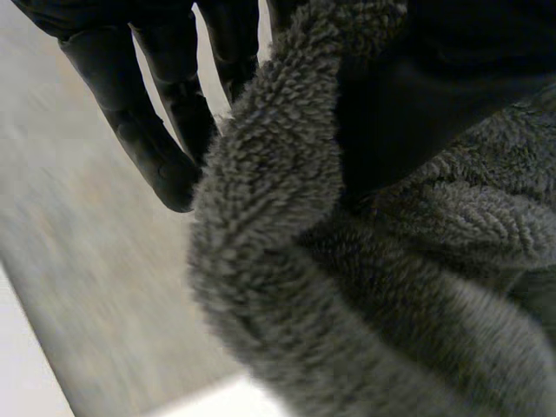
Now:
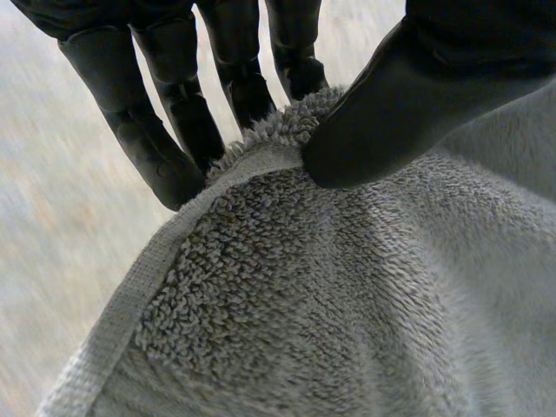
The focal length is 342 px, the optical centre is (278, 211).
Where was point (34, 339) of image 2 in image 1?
[123, 281]
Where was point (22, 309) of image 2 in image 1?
[114, 252]
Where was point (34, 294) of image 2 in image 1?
[125, 239]
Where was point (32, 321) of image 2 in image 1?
[122, 264]
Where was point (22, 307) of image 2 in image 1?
[114, 250]
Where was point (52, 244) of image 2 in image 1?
[142, 193]
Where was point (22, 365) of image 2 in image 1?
[113, 302]
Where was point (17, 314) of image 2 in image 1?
[110, 256]
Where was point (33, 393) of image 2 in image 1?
[122, 329]
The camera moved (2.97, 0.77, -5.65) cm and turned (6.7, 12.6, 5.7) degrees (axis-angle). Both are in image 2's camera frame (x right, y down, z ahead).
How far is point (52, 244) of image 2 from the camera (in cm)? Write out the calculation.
Match in image 1: (142, 193)
Lens distortion: small
With the camera's turn undone = (142, 193) rotated by (-6.7, -12.6, -5.7) degrees = (45, 253)
Shift in y = 253 - 244 = 9 px, too small to triangulate
Depth ~ 58.5 cm
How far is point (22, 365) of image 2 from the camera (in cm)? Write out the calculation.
Match in image 1: (113, 302)
Lens distortion: small
With the camera's turn undone = (113, 302) rotated by (-6.7, -12.6, -5.7) degrees = (11, 388)
Shift in y = 388 - 365 = 23 px
Pixels from centre = 388 - 211 = 177 px
Depth = (focal length * move down - pixels from centre * move ahead) / shift = (342 * 0.77 - 177 * (-5.65)) / 23 = (263.34 - (-1000.05)) / 23 = 1263.39 / 23 = 54.9 cm
